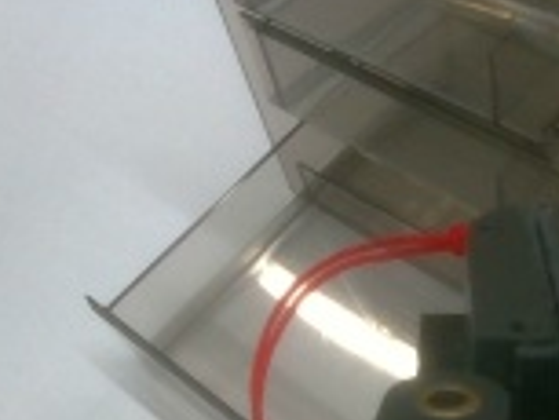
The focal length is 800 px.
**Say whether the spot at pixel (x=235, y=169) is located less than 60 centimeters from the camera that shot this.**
yes

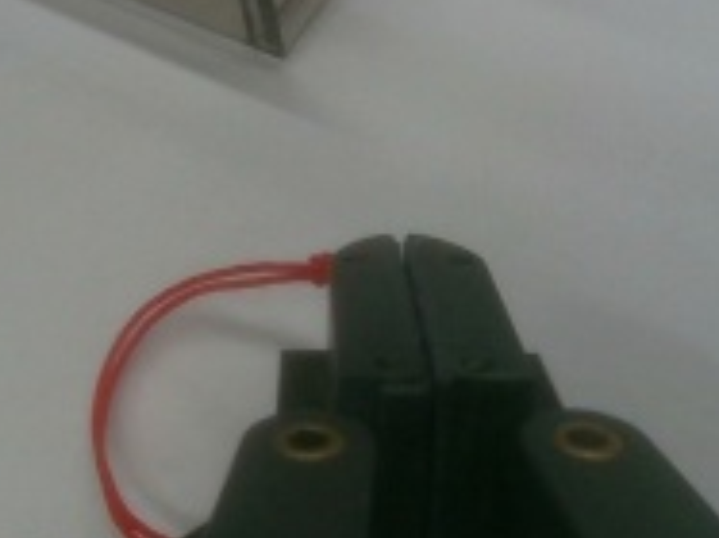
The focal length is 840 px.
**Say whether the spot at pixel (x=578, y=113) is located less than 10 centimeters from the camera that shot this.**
no

